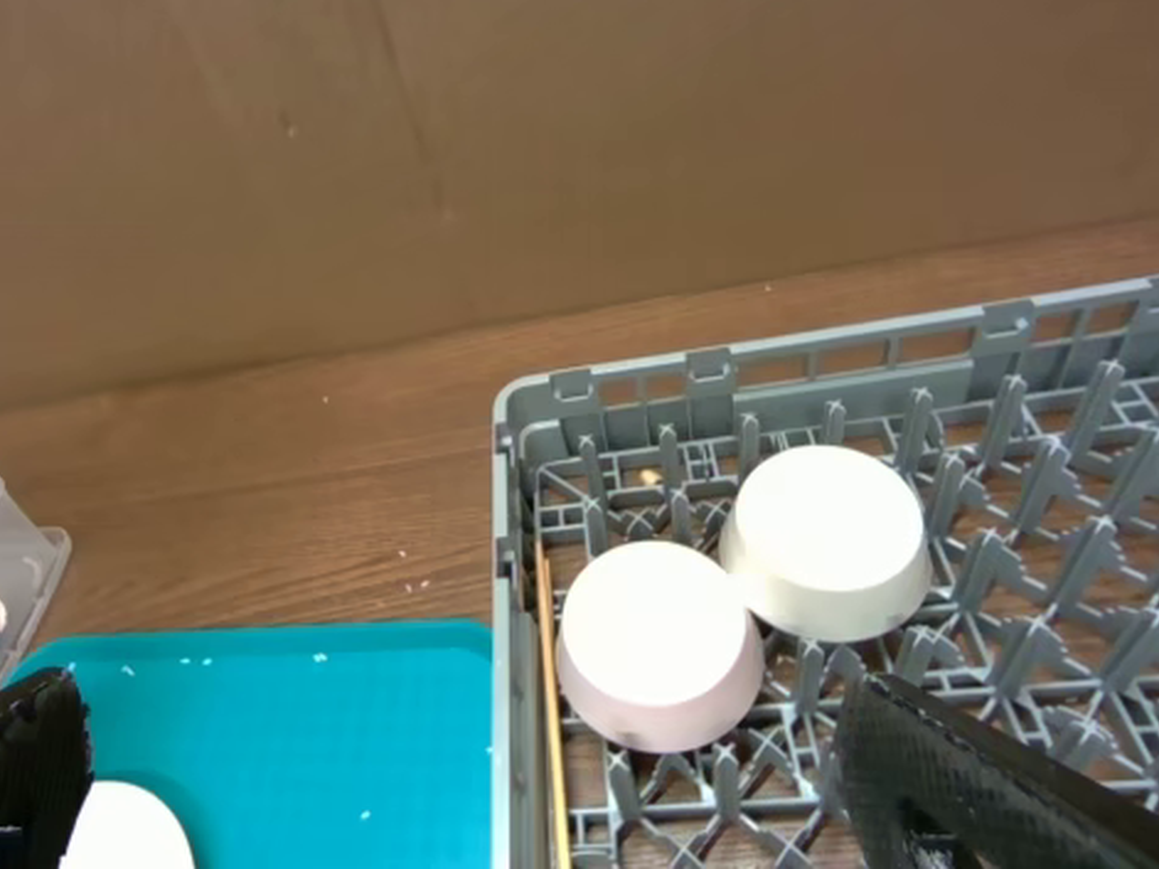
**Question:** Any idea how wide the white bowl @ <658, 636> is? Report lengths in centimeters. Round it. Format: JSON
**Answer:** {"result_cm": 11}

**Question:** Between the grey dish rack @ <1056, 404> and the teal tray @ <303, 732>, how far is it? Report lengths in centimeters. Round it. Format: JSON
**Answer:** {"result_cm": 57}

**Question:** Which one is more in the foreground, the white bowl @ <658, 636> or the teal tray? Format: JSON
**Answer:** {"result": "white bowl"}

